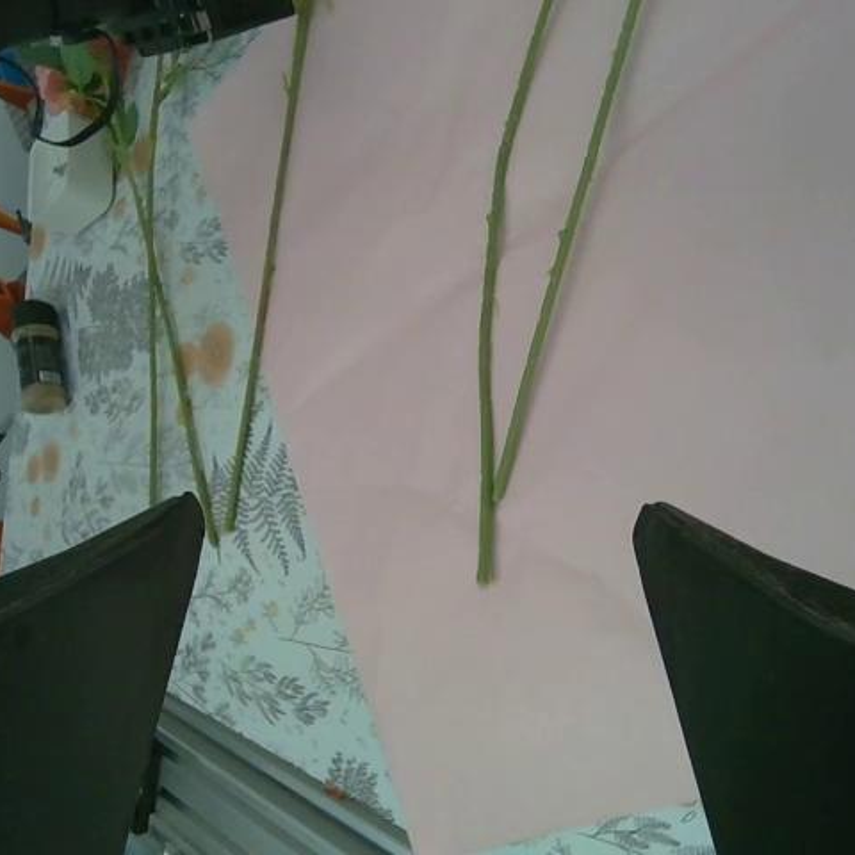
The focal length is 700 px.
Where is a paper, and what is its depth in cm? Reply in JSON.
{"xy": [766, 364], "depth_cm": 27.2}
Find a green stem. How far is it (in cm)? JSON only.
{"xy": [517, 426], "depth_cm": 34.2}
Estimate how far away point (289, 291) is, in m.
0.460
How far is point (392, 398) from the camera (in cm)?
39.6
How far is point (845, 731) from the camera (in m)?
0.075
